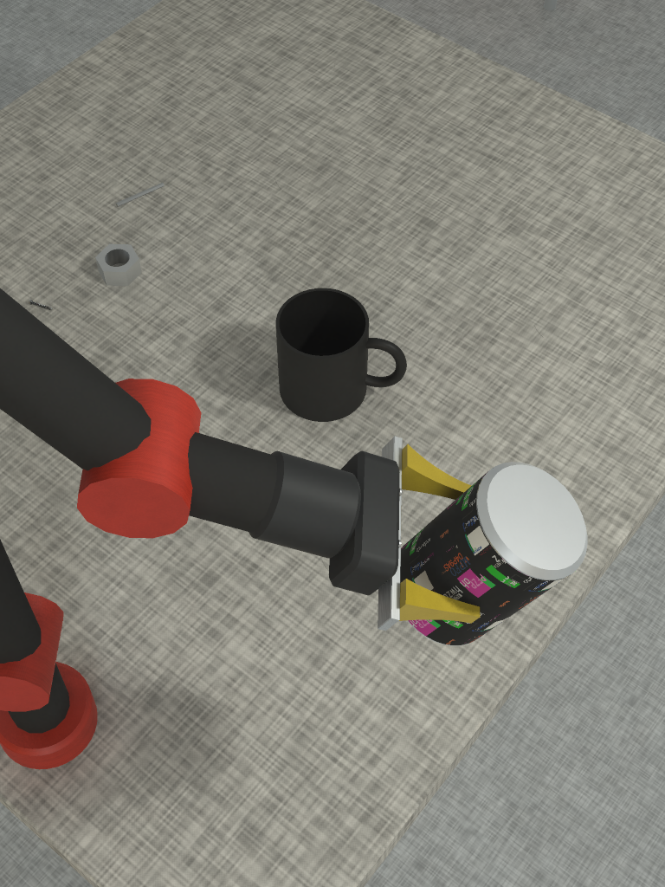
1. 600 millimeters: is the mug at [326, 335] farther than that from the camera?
yep
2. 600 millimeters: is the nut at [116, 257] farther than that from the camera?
yep
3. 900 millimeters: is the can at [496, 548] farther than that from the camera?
nope
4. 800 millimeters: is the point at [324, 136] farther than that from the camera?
yep
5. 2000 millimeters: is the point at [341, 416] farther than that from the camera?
nope
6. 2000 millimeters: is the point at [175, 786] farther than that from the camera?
nope
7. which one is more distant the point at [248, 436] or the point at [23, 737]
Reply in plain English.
The point at [248, 436] lies farther out.
